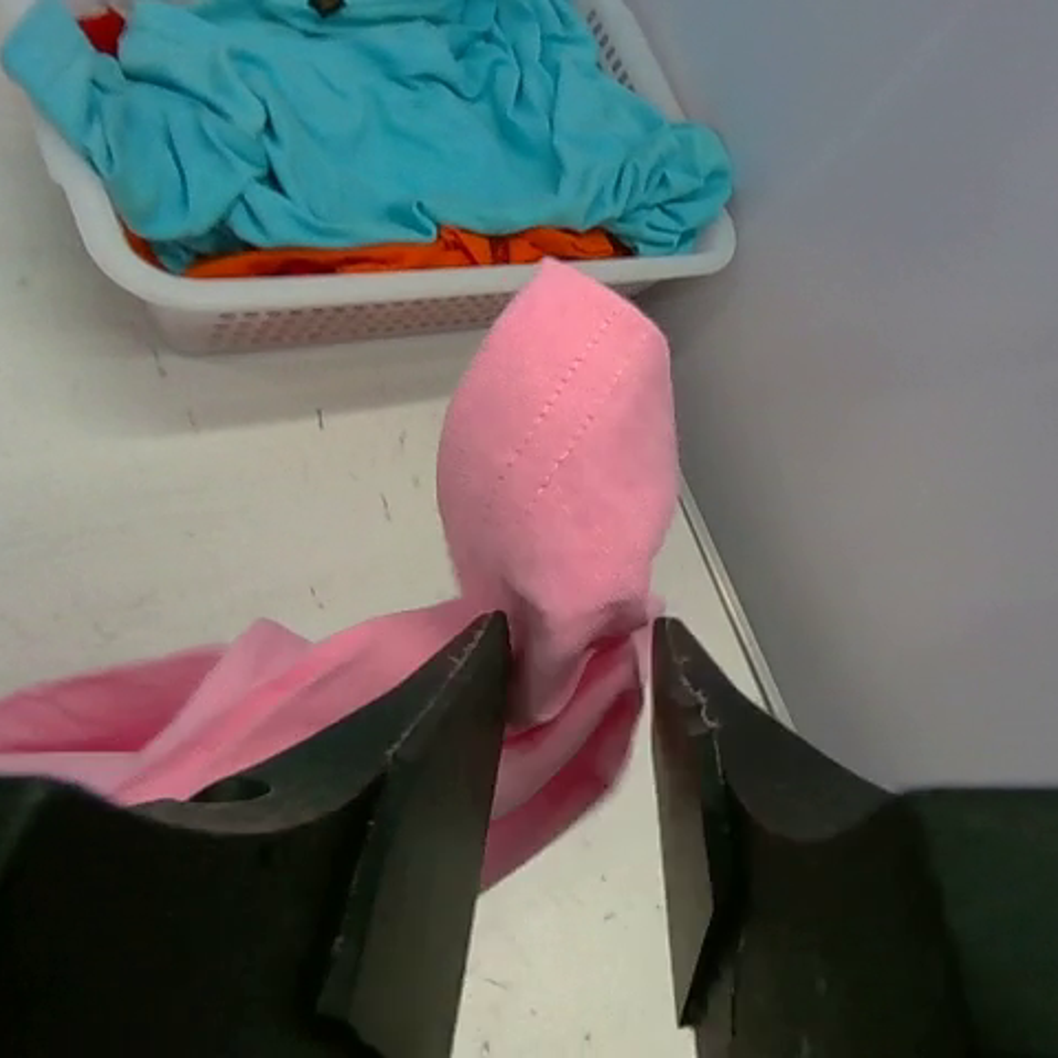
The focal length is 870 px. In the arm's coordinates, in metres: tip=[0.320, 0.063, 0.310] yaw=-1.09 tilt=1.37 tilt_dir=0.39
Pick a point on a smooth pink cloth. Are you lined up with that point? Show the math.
Smooth pink cloth: pixel (556, 461)
Spot straight below the gripper: (568, 644)
Offset right in the picture ≈ -0.010 m
Offset up in the picture ≈ 0.027 m
Picture right, in the arm's axes = (cos(yaw), sin(yaw)) = (cos(-1.09), sin(-1.09)) = (0.462, -0.887)
Picture up, in the arm's axes = (-sin(yaw), cos(yaw)) = (0.887, 0.462)
Move = offset right × picture right + offset up × picture up = -0.010 × (0.462, -0.887) + 0.027 × (0.887, 0.462) = (0.019, 0.021) m
Goal = tip + move = (0.320, 0.063) + (0.019, 0.021) = (0.339, 0.084) m
Distance to move = √(0.019² + 0.021²) = 0.028 m
Lined up (within 0.02 m)? 0.028 ≥ 0.02, so no
